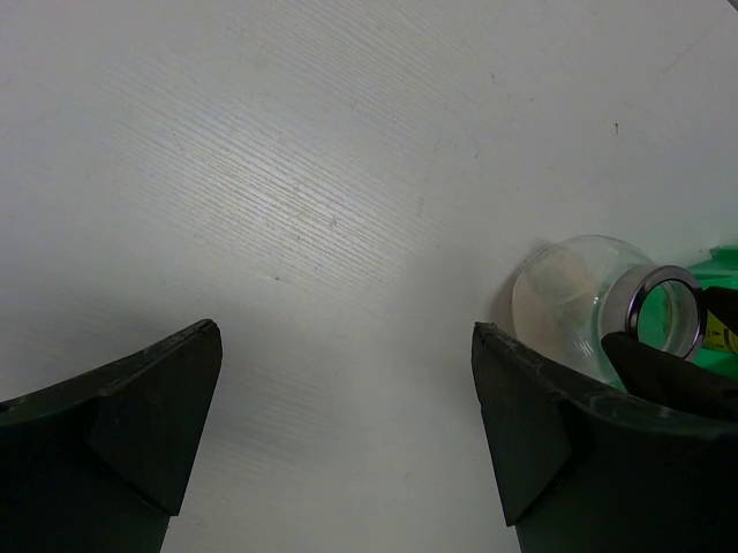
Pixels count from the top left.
Operator: Horizontal alignment with the jar at x=577, y=300 requires moving which way, left or right?
Robot: right
Operator: What's the camera depth reading for the jar at x=577, y=300 (inches)?
Robot: 11.0
